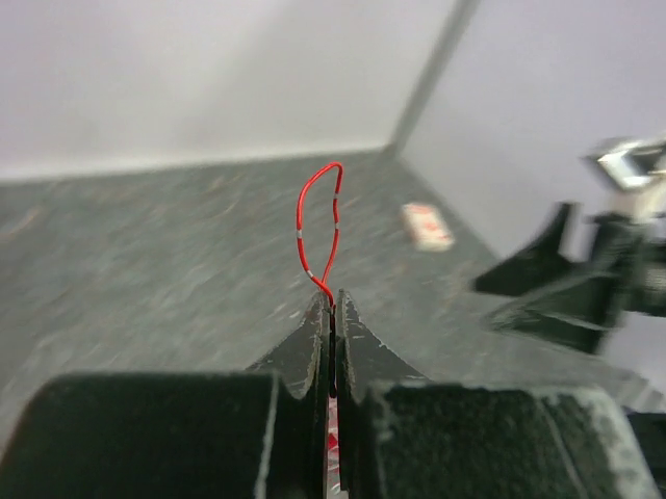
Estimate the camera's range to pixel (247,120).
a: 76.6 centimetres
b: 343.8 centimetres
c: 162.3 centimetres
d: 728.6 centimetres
a
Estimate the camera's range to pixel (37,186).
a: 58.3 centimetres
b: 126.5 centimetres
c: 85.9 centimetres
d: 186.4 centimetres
a
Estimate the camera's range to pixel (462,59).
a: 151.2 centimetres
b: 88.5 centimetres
b
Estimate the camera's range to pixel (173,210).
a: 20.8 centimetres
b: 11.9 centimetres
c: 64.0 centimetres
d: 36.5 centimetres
c
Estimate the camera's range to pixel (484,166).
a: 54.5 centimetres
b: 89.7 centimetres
b
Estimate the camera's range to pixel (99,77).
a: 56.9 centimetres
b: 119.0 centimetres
a
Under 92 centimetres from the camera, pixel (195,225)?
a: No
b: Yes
b
